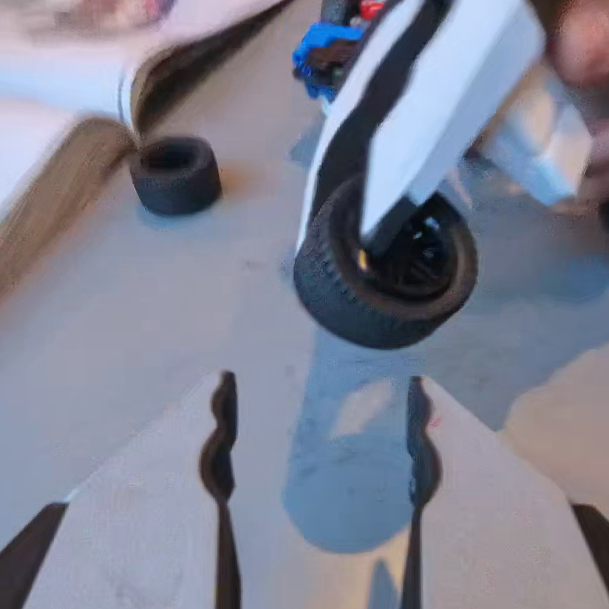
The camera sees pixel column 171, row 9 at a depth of 49 cm.
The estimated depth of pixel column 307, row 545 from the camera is 19 cm.
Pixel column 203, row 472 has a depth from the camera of 10 cm.
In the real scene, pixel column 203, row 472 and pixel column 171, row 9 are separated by 47 cm, point to point.
